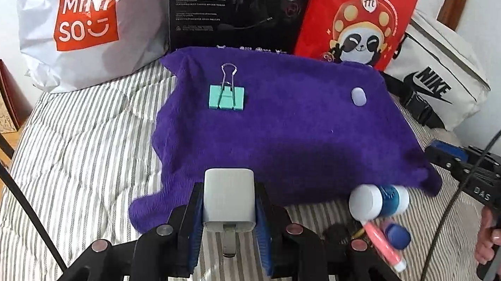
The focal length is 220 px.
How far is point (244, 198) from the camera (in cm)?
10.1
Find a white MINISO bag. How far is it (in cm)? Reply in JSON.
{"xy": [90, 11], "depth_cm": 17.1}
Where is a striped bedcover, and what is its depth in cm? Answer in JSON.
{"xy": [84, 158], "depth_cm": 20.1}
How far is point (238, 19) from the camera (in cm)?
28.9
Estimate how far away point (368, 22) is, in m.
0.278
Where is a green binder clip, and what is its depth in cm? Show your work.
Location: (226, 96)
Opposite edges: (210, 85), (241, 87)
Apparent span = sqrt((241 - 210)**2 + (87 - 85)**2) = 31 px
Real span ~ 3.8 cm
Depth = focal length * real span / apparent span = 220 * 3.8 / 31 = 27.0 cm
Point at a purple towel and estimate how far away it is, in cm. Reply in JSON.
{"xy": [301, 133], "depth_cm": 24.9}
